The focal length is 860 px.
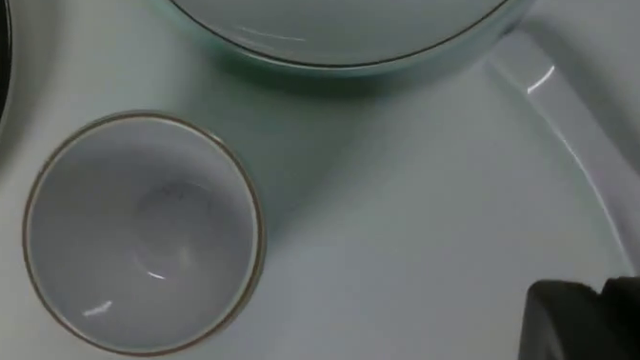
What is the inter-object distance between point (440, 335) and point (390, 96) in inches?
3.54

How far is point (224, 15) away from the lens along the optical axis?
317mm

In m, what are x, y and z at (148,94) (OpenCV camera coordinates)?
(-0.067, -0.033, 0.330)

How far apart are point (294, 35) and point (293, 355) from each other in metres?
0.12

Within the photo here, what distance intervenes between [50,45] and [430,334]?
18.3cm

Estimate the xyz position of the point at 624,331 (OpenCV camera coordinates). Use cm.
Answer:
(3.5, 1.8, 10.5)

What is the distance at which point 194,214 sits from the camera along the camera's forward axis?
0.33 meters

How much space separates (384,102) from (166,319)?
0.380 feet

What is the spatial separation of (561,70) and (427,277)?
0.302 ft

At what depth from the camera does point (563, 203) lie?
324 mm

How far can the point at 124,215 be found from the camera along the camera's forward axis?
0.32m

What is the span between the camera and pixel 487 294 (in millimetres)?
322

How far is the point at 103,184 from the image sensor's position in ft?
0.96

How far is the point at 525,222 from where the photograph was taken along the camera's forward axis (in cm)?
32.4

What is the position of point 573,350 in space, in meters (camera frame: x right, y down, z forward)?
(0.029, 0.019, 0.102)

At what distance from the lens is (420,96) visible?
1.075 feet

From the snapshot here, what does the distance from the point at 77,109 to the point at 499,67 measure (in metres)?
0.16

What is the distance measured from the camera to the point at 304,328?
1.062 ft
